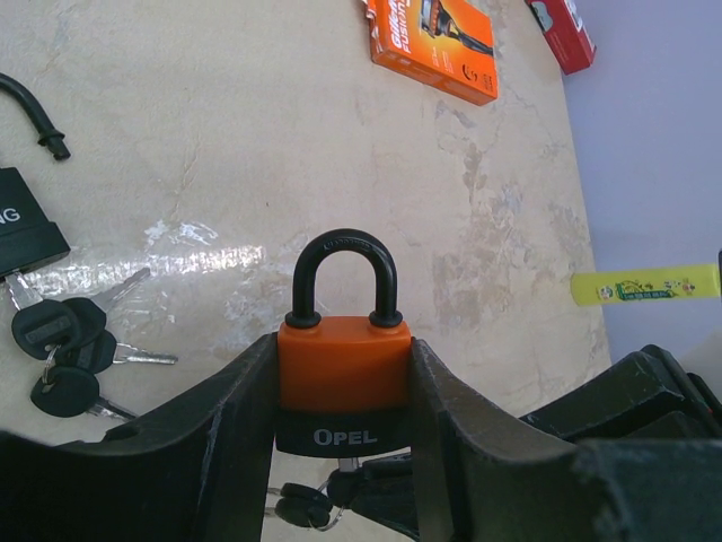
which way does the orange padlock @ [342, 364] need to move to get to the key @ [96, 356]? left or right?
left

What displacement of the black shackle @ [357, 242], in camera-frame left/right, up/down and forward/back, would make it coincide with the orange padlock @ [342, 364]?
5 mm left, 37 mm down and 3 mm forward

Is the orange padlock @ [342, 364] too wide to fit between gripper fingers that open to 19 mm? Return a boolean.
true

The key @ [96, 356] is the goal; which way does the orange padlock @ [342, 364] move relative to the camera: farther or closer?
farther

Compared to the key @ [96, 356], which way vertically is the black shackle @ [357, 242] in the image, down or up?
up

